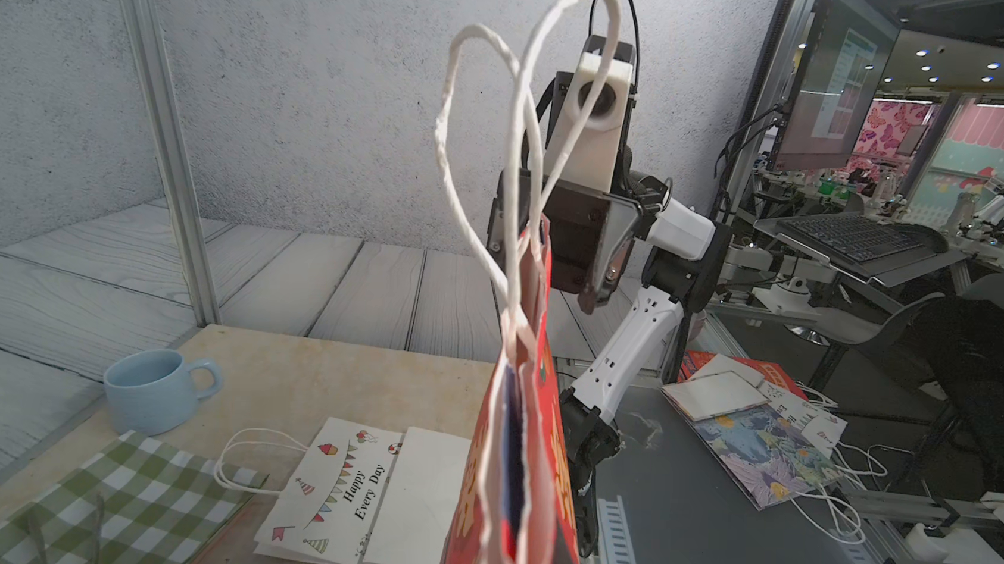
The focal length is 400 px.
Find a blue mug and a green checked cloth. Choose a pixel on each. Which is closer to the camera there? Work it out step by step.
Blue mug: at (150, 390), depth ≈ 55.2 cm
Green checked cloth: at (167, 504), depth ≈ 49.4 cm
Comparison: 49.4 < 55.2
Closer to the camera: green checked cloth
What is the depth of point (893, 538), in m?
0.62
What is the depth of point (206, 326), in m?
0.79
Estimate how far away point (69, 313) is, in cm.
59.0
